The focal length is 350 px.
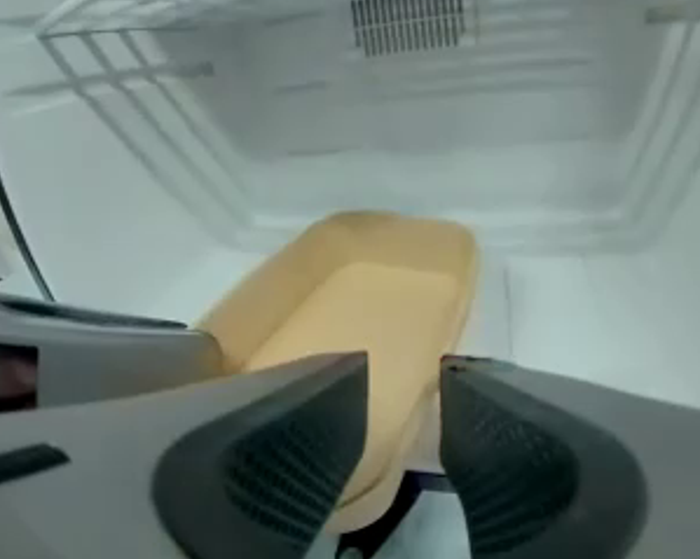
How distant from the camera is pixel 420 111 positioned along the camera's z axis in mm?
252

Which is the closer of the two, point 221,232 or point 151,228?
point 151,228

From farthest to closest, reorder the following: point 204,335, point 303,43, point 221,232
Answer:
point 221,232 → point 303,43 → point 204,335

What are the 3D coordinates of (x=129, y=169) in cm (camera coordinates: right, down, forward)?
(-15.5, -6.8, 22.3)

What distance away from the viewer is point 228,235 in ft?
1.073

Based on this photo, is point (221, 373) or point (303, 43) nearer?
point (221, 373)

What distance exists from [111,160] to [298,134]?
0.156 metres

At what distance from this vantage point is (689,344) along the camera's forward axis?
0.494 ft

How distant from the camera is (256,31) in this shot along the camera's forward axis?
0.251 meters

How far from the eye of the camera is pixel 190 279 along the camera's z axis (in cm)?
29.0

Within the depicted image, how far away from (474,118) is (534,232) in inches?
4.21

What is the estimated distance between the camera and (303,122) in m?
0.291

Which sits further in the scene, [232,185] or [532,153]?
[232,185]

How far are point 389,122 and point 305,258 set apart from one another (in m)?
0.135

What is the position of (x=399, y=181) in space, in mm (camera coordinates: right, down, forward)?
(42, -84, 296)

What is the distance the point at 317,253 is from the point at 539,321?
0.146m

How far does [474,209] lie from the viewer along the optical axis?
11.35 inches

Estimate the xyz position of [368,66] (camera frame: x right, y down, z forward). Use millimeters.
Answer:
(11, -166, 244)

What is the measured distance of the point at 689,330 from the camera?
0.151 meters

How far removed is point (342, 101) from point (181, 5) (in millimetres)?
146

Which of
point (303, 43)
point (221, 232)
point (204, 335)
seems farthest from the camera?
point (221, 232)

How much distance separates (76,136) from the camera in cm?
18.2

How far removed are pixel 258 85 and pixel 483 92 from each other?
197 mm
